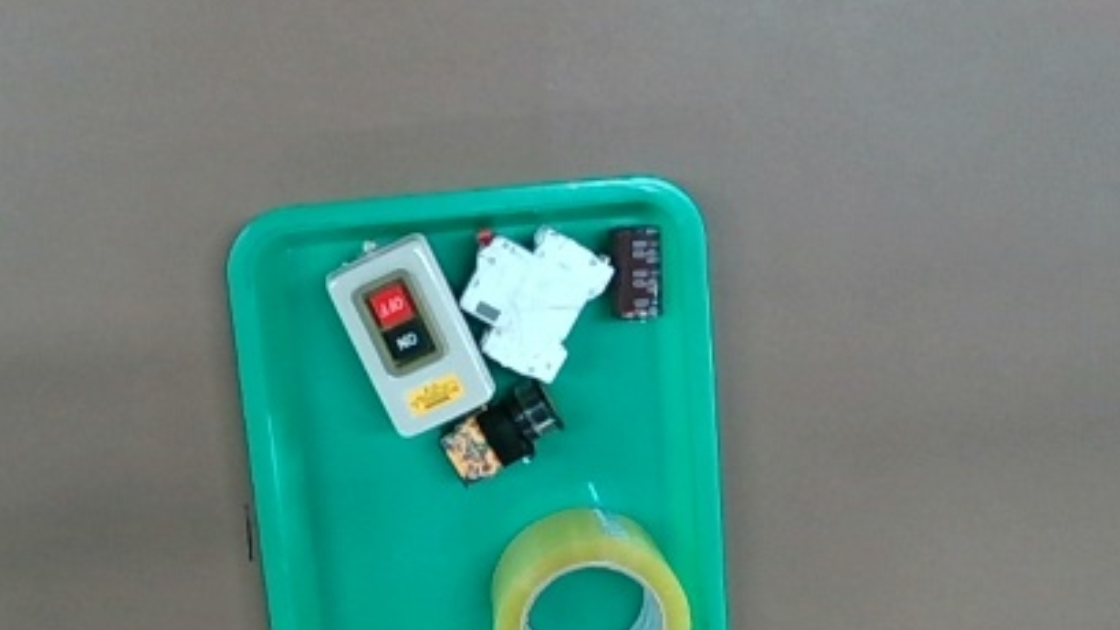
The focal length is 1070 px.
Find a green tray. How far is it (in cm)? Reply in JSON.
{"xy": [376, 543], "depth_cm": 63.3}
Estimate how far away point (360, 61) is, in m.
0.59
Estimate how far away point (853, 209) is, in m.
0.61
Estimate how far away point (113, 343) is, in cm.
61.2
